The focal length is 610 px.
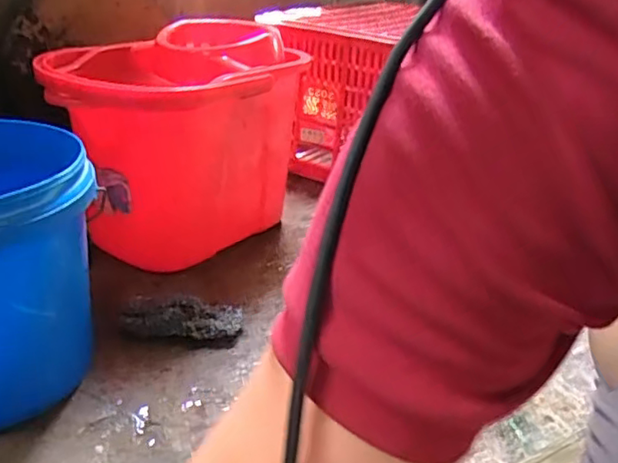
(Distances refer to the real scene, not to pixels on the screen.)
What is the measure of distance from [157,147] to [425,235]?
71.6 cm

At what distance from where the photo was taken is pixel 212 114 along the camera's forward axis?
831 mm

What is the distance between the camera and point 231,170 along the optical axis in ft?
3.154

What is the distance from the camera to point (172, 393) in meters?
0.707

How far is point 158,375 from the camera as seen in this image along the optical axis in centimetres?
73.4

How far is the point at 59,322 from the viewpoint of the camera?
0.647m

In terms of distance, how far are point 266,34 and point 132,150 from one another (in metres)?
0.325

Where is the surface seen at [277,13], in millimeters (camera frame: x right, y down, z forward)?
(-70, -482, 1325)

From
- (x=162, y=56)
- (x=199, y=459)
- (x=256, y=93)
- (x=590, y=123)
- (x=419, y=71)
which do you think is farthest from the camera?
(x=162, y=56)

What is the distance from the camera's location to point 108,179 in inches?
34.38

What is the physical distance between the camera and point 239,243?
1.046m

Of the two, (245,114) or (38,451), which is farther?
(245,114)

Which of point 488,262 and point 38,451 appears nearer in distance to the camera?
point 488,262

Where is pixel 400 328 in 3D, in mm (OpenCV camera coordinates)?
(26, 27, 175)

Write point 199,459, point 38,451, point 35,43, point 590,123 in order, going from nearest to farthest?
point 590,123
point 199,459
point 38,451
point 35,43

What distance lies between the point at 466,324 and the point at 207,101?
691 millimetres

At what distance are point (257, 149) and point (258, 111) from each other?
3.15 inches

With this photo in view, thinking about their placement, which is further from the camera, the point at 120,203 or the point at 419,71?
the point at 120,203

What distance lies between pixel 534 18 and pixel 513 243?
61 millimetres

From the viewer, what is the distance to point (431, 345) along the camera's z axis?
0.568 ft

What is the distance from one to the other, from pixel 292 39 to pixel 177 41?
37.2cm

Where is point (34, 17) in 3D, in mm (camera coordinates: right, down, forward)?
(-500, -390, 1082)

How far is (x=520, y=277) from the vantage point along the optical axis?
6.42 inches
